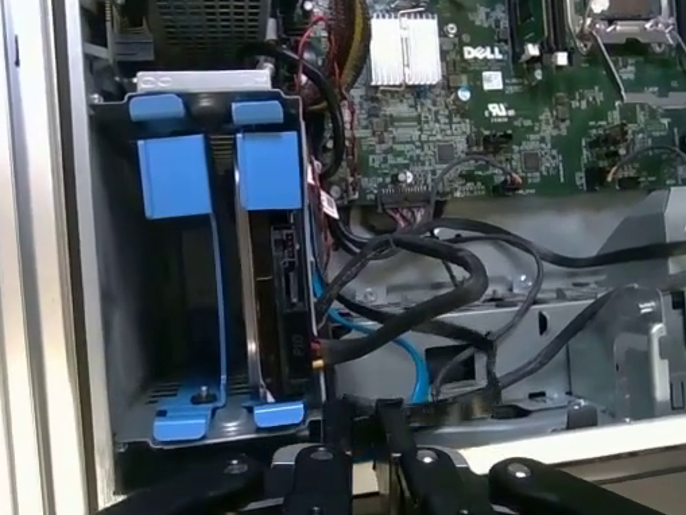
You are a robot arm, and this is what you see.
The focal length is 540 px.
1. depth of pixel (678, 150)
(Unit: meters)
0.374 meters.
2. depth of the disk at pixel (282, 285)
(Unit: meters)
0.184 meters.
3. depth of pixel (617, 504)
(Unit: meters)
0.089 meters.
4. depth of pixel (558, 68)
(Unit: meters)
0.357 meters.
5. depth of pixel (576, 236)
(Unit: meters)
0.371 meters.
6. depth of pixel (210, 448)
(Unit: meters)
0.172 meters.
